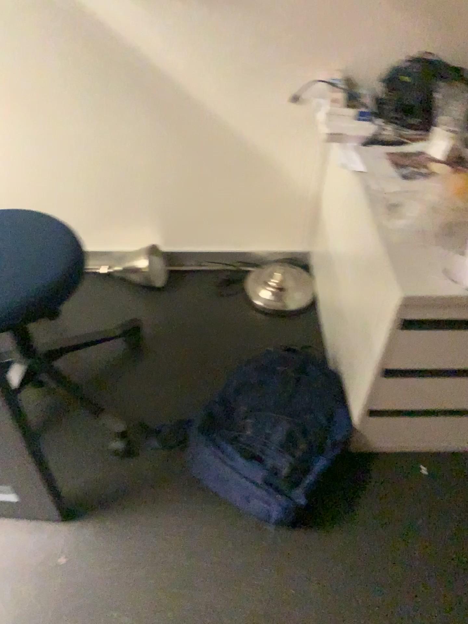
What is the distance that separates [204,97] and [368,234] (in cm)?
68

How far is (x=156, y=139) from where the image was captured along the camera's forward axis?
5.35 feet

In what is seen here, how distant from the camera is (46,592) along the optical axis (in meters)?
1.17

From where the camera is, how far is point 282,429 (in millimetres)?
1319

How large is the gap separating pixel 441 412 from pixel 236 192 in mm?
953

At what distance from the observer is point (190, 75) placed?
1493 mm

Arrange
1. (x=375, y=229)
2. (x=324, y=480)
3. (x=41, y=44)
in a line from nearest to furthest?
(x=375, y=229)
(x=324, y=480)
(x=41, y=44)

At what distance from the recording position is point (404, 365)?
1.17m

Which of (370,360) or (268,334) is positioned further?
(268,334)

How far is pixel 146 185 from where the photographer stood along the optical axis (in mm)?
1749

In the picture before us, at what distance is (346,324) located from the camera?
157 centimetres

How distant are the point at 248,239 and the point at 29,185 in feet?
2.54

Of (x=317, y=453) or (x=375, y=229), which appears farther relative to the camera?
(x=317, y=453)

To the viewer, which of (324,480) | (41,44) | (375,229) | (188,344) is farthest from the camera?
(188,344)

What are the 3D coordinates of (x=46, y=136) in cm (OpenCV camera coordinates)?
(-58, -53, 163)

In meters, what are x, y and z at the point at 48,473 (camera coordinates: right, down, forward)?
(-0.45, 0.41, 1.26)

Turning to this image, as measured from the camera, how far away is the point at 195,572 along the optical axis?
121 centimetres

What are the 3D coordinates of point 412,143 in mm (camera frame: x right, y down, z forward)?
(475, -429, 1384)

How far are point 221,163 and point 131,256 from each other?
1.62 ft

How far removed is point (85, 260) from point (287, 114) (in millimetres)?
904

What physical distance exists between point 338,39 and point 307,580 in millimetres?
1387

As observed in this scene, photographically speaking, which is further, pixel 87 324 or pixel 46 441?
pixel 87 324

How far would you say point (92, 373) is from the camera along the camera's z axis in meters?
1.61
